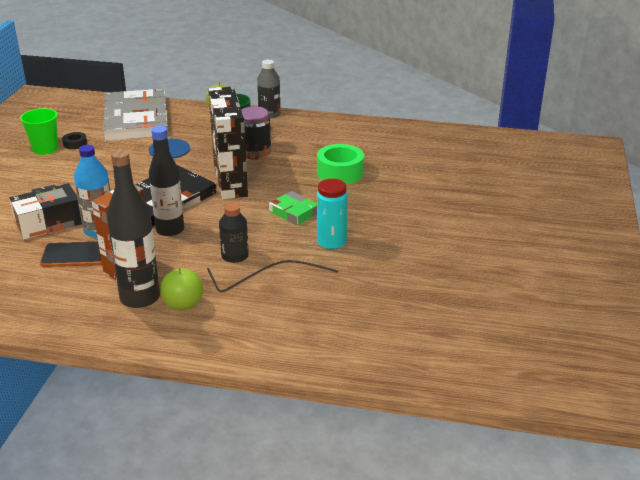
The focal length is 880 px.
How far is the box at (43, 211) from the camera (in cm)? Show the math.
Actual size ≈ 12.9 cm
Opposite edges: (14, 218), (77, 203)
Apparent size = √((77 − 14)² + (218 − 203)²) = 65 px
Depth = focal length × actual size / apparent size = 880 × 12.9 / 65 = 174.6 cm
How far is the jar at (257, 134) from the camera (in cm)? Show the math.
Actual size ≈ 12.2 cm
Opposite edges: (255, 106), (259, 158)
Apparent size = √((259 − 255)² + (158 − 106)²) = 52 px
Depth = focal length × actual size / apparent size = 880 × 12.2 / 52 = 206.5 cm
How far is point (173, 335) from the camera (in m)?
1.551
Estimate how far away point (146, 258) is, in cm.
157.1
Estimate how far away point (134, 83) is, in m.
4.783
